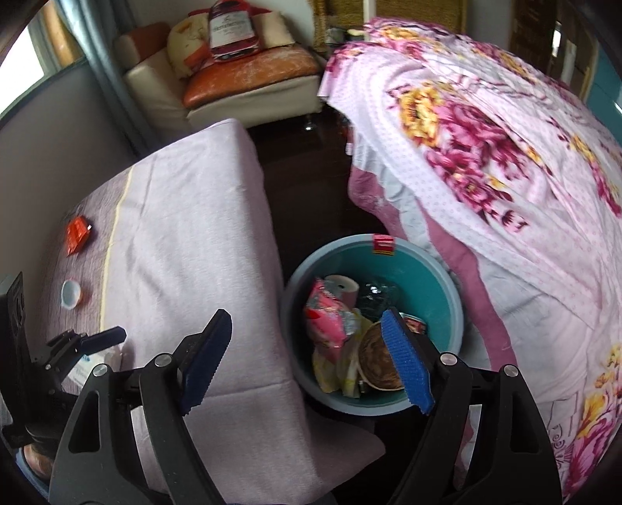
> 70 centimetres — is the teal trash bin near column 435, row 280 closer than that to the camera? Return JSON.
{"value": true}
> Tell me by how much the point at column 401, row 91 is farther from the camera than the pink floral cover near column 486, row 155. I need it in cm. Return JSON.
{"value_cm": 10.1}
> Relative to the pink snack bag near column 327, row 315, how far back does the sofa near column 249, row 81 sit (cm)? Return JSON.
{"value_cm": 55.7}
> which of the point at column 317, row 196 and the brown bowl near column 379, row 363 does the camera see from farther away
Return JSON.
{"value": "point at column 317, row 196"}
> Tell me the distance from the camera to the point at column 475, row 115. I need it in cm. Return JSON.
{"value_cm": 25.6}
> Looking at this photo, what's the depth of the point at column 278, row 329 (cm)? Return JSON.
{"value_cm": 23.0}
